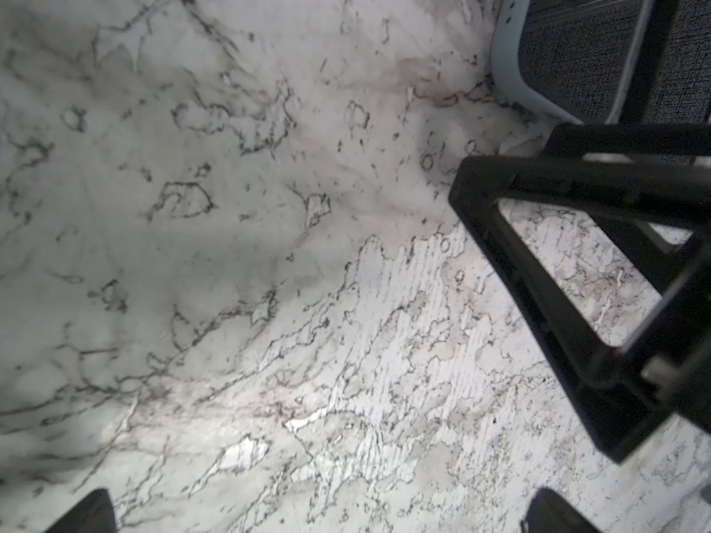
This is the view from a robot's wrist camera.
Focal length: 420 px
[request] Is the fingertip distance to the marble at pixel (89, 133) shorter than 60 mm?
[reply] no
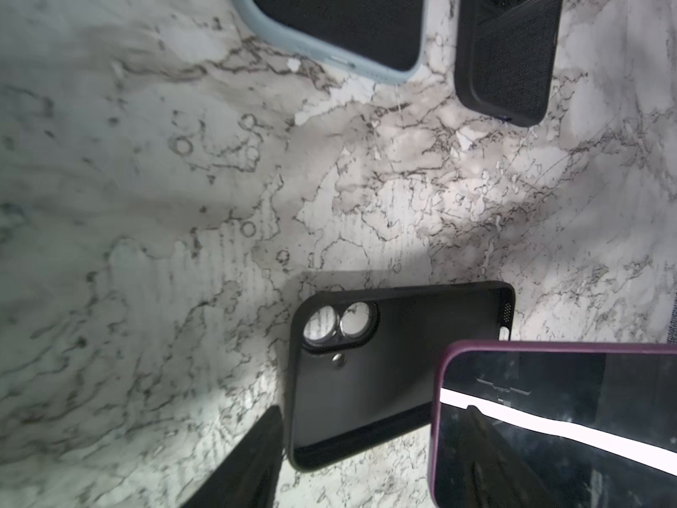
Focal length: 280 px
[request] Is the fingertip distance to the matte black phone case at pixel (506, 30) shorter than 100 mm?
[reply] no
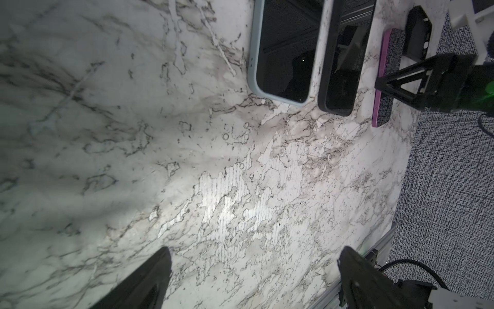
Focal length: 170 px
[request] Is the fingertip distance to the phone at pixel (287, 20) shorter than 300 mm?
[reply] yes
